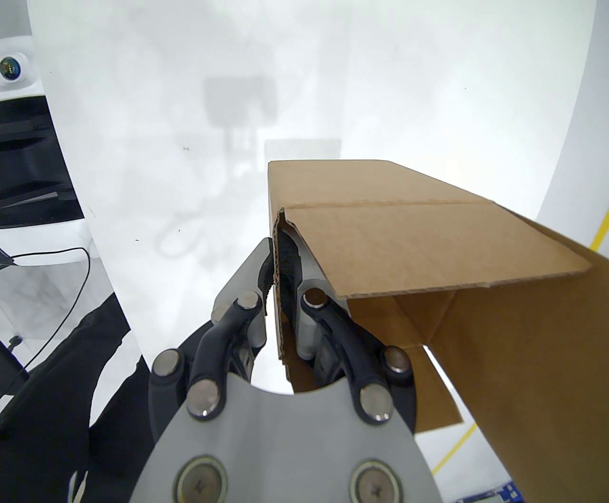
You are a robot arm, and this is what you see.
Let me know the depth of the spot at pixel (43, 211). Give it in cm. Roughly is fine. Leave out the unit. 60
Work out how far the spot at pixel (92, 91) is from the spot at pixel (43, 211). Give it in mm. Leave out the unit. 639
